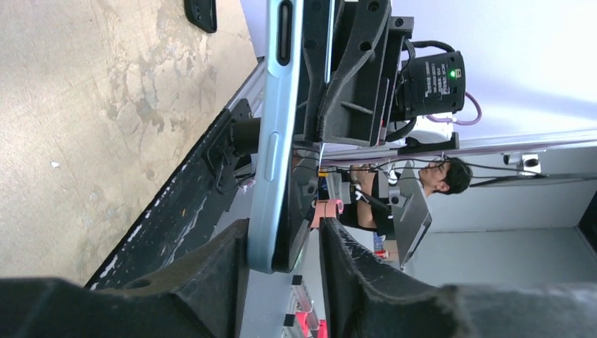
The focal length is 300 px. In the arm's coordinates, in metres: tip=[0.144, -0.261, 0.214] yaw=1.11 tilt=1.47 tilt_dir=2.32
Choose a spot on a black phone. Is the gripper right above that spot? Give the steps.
Black phone: at (308, 85)
Spot straight below the gripper: left of the picture
Error right in the picture ≈ -0.006 m (as if seen from straight overhead; perspective puts the point's pixel right of the landing spot)
Error up in the picture ≈ 0.074 m
Picture right, in the arm's axes = (cos(yaw), sin(yaw)) = (cos(1.11), sin(1.11)) = (0.445, 0.896)
Picture up, in the arm's axes = (-sin(yaw), cos(yaw)) = (-0.896, 0.445)
Move = error right × picture right + error up × picture up = -0.006 × (0.445, 0.896) + 0.074 × (-0.896, 0.445) = (-0.069, 0.028) m
New position = tip + move = (0.144, -0.261) + (-0.069, 0.028) = (0.075, -0.233) m
Length of the move = √((-0.069)² + 0.028²) = 0.074 m
Lined up (within 0.02 m)? 0.074 ≥ 0.02, so no
